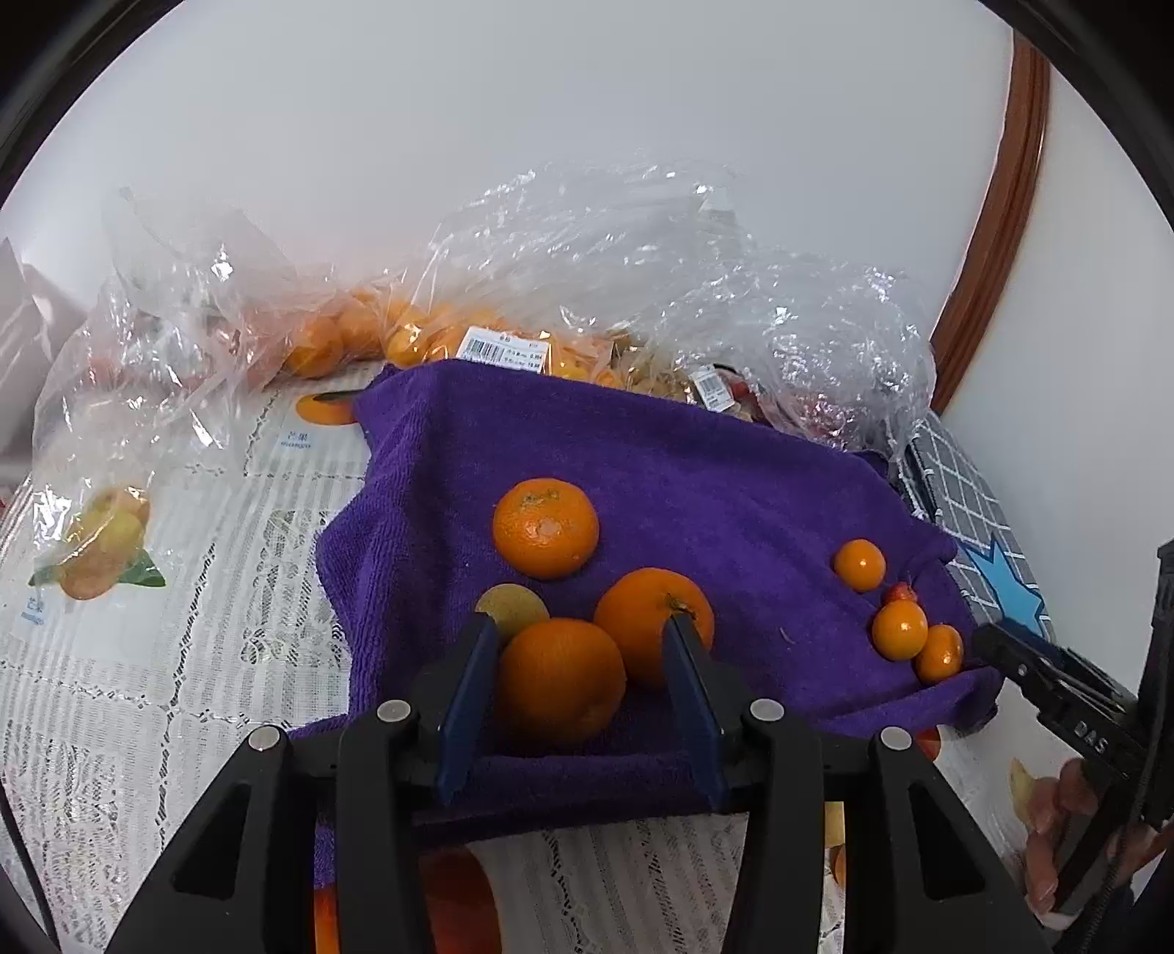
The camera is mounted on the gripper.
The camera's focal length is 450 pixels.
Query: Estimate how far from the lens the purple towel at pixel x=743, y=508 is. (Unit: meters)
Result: 0.265
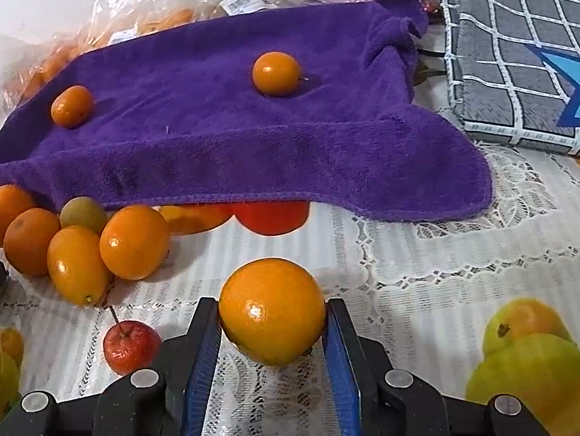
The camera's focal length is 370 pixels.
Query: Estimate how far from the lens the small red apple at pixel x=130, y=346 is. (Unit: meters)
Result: 0.123
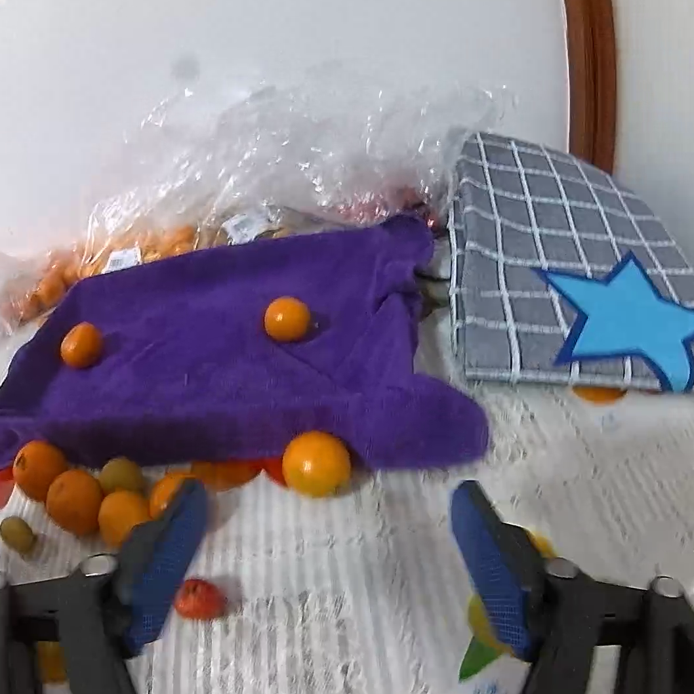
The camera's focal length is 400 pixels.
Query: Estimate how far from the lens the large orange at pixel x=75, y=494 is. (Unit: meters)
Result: 0.194
